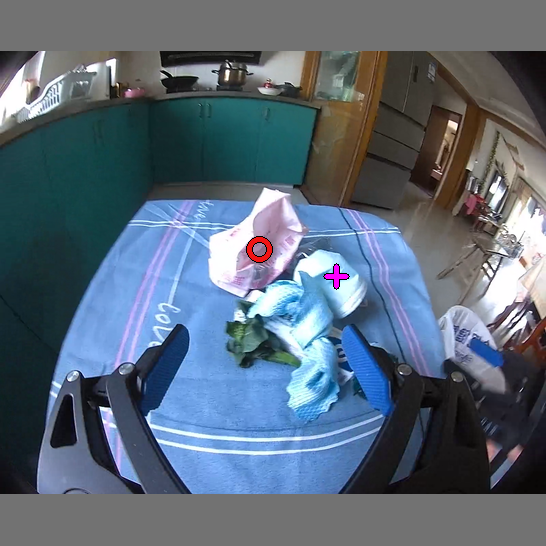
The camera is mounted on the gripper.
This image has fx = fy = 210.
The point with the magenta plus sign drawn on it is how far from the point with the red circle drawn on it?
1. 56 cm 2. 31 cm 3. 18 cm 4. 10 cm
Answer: 4.
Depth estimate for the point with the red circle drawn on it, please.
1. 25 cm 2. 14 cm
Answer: 1.
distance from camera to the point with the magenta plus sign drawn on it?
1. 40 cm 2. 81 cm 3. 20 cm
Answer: 3.
